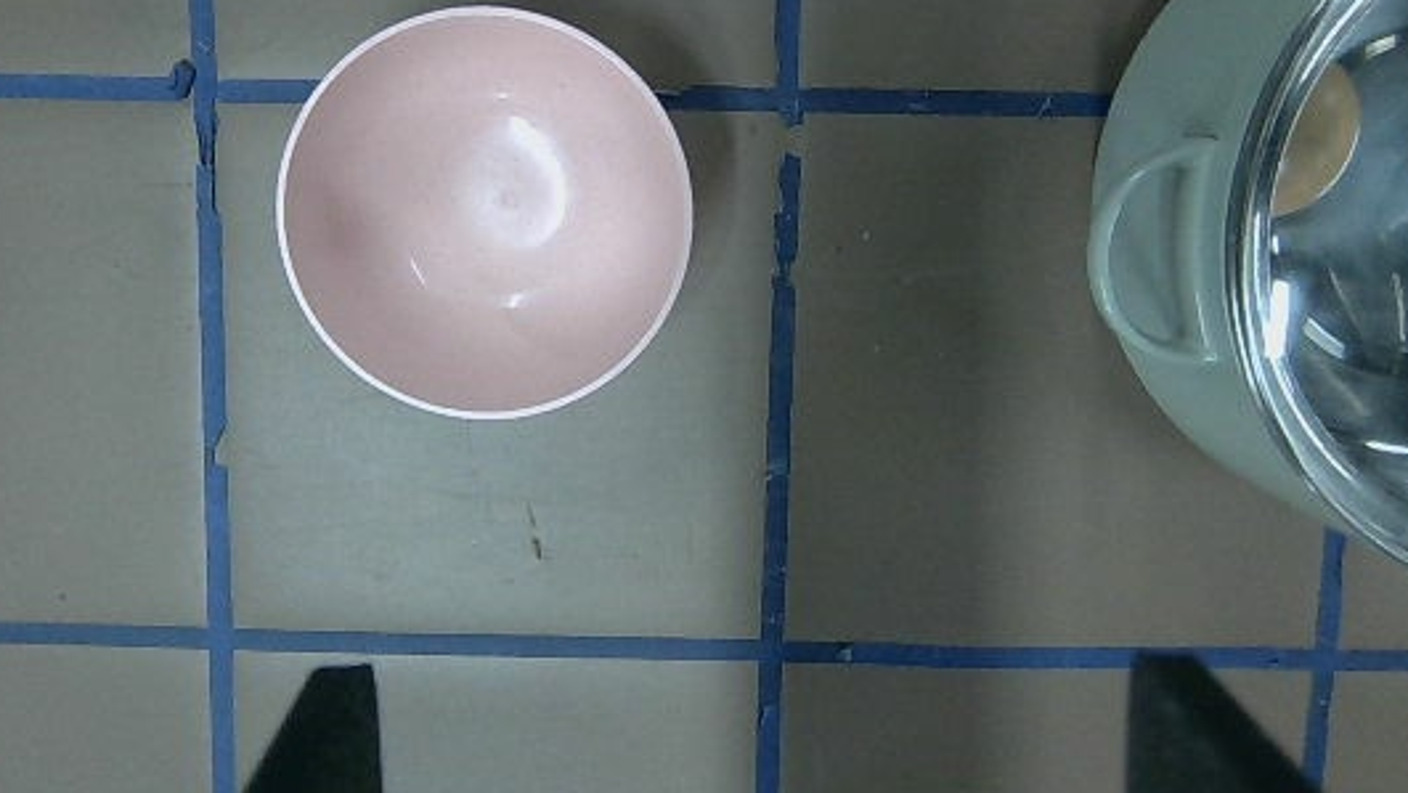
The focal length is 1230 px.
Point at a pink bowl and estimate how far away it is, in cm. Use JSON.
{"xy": [486, 213], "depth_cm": 50.1}
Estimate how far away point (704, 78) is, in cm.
50.2
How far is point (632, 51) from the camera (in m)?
0.500
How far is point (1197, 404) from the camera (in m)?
0.442
